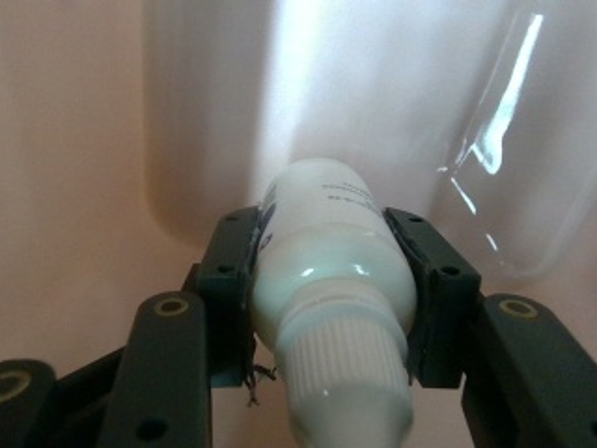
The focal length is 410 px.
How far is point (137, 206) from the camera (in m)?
0.14
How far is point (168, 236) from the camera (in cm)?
14.8
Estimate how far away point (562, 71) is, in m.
0.11
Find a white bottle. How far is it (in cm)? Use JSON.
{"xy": [333, 290], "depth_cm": 7.2}
